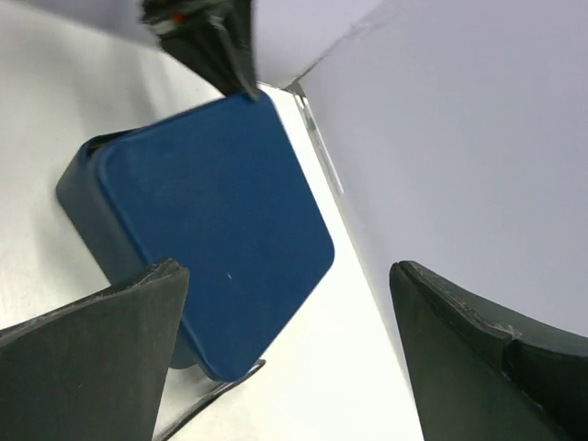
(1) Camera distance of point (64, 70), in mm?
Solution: 369 mm
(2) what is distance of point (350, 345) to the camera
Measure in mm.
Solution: 454 mm
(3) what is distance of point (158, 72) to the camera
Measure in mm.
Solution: 450 mm
